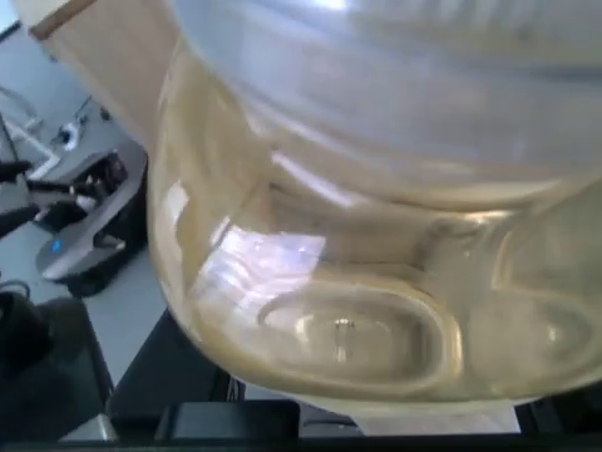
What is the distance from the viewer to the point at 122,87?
24.44 inches

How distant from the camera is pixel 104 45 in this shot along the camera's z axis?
58.4 cm

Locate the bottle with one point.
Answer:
[430, 251]

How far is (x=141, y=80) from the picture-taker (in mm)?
629

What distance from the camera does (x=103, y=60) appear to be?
59.2cm

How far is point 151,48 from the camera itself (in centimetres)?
61.4
